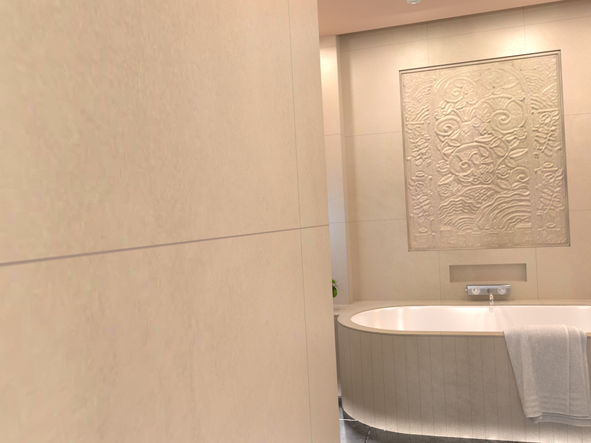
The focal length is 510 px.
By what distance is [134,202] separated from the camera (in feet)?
1.18

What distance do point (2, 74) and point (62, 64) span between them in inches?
1.8

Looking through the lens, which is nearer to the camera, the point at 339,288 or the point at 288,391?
the point at 288,391

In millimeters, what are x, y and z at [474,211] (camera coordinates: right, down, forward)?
(1273, -68, 3635)

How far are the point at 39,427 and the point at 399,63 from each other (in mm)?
3795

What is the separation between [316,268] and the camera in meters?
0.86

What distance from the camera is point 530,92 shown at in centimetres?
352

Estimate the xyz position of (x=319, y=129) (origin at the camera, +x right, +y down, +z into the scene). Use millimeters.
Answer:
(44, -167, 931)

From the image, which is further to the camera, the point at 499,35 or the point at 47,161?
the point at 499,35

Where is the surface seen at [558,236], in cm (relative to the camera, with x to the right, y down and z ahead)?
(179, 10, 349)

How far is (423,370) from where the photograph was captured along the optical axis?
270 cm

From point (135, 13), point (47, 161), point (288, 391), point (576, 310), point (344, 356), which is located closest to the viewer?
point (47, 161)

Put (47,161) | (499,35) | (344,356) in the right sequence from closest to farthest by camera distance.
(47,161)
(344,356)
(499,35)

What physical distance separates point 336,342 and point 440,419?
0.88 metres

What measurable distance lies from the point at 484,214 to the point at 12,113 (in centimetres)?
367

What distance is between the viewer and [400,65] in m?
3.73

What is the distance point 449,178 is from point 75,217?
3.61m

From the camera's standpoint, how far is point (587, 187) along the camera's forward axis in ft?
11.2

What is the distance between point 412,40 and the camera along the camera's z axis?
12.2 ft

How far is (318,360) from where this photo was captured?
0.84m

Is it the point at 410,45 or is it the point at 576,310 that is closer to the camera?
the point at 576,310

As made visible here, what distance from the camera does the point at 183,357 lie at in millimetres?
415

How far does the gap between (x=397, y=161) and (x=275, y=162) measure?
3.19m
